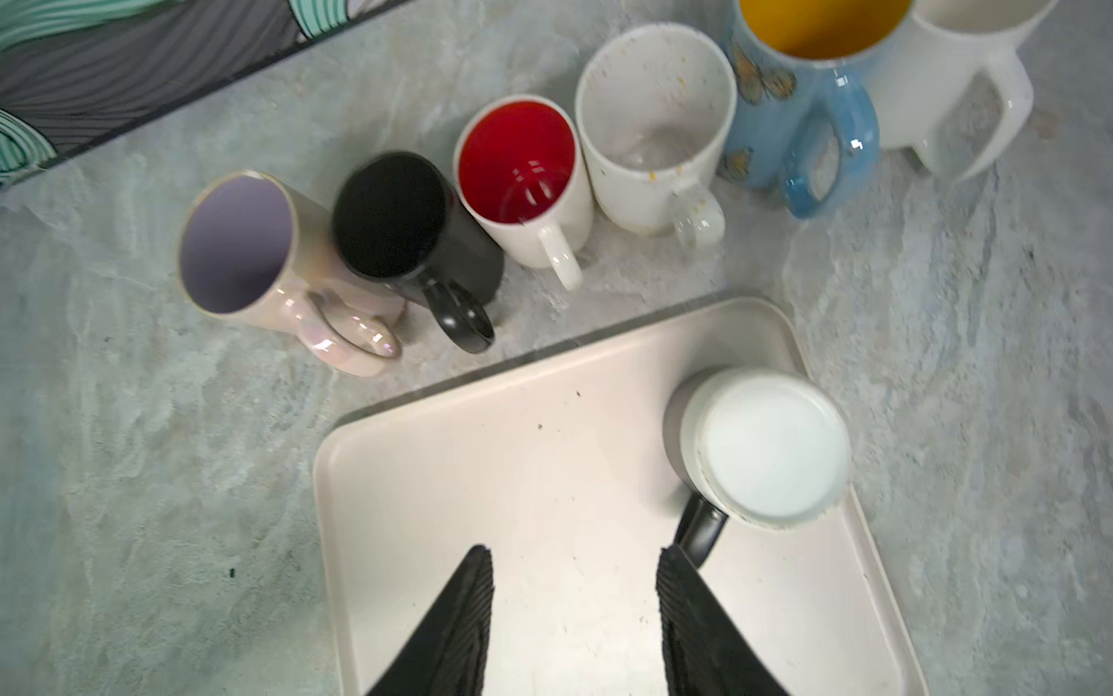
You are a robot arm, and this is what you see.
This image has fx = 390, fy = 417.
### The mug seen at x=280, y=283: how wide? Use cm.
Roughly 7.6 centimeters

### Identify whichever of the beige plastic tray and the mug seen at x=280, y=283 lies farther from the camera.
The beige plastic tray

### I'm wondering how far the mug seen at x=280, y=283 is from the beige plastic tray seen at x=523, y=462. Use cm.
Roughly 19.0 centimeters

